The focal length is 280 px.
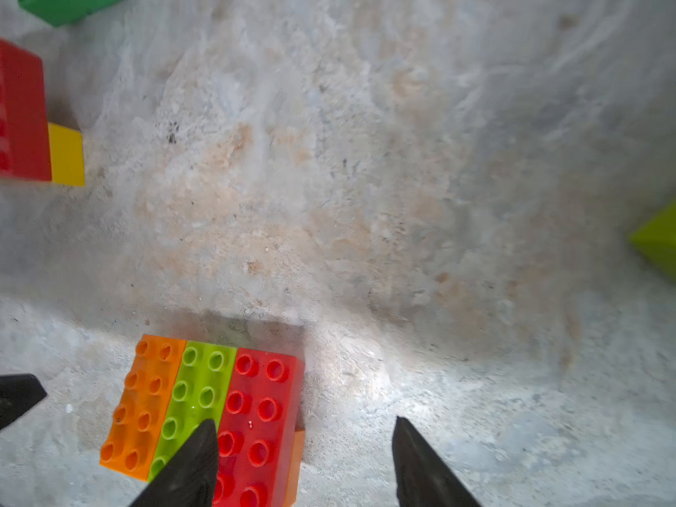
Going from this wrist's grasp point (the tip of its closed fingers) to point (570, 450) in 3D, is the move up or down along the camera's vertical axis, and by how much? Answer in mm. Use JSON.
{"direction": "down", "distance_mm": 22}

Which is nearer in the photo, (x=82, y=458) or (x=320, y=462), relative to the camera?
(x=320, y=462)

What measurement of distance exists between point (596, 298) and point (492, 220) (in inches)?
1.82

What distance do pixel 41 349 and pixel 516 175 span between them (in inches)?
13.22

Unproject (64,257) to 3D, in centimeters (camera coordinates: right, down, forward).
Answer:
(-20.2, 0.2, 18.4)

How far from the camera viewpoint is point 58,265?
0.186 m

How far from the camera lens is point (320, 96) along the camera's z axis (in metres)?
0.141

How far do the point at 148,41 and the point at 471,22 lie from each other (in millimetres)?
167

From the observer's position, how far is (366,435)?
14.7 centimetres

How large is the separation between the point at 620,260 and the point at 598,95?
57mm

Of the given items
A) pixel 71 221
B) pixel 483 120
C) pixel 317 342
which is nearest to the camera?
pixel 483 120

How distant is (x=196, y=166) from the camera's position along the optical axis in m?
0.157

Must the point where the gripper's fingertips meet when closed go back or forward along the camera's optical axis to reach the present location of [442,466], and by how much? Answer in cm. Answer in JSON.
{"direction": "back", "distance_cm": 1.9}

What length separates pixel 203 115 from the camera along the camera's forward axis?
0.506 ft

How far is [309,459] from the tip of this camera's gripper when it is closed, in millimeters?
83

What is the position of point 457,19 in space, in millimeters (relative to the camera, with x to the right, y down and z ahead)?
(47, -88, 127)

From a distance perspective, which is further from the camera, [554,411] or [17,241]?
[17,241]

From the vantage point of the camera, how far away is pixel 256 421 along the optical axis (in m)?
0.119

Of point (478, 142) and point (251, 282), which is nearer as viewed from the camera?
point (478, 142)

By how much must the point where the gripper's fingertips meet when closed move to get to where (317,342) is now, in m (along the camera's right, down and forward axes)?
(0.000, -0.011, 0.057)

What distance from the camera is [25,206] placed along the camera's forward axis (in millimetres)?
189

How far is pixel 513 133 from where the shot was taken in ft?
0.412

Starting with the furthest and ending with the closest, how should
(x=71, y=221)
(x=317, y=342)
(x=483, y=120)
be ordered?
1. (x=71, y=221)
2. (x=317, y=342)
3. (x=483, y=120)

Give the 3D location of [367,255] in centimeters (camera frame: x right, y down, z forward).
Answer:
(1.3, 0.1, 14.1)

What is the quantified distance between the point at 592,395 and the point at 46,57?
34.8cm

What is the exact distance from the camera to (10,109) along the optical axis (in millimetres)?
135
